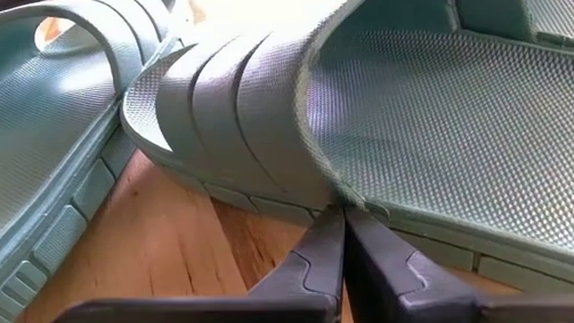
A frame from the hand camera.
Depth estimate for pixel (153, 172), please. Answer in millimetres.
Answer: 181 mm
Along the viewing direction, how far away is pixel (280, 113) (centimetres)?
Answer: 10.1 cm
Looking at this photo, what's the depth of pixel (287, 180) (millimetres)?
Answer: 116 mm
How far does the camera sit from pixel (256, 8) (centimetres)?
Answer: 27.1 cm
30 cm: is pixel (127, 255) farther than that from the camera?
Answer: no
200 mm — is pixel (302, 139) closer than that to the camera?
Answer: yes
